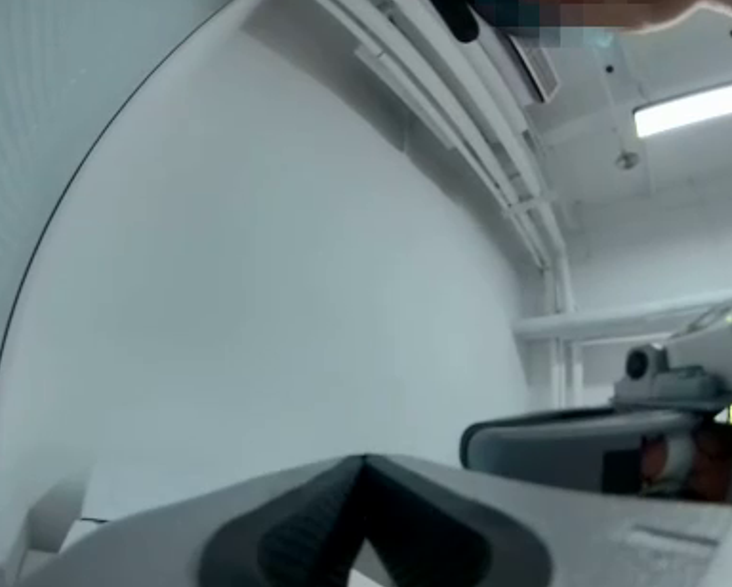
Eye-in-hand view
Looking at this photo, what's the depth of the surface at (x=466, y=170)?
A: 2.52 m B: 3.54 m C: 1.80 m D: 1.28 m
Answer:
A
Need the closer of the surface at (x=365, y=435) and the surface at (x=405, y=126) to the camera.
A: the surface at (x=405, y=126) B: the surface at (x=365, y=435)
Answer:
B
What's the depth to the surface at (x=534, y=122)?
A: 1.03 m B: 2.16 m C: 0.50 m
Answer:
B
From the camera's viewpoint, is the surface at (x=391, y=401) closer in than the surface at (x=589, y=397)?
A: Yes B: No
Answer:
A
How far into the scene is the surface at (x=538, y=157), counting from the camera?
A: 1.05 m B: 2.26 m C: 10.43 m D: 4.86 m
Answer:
B
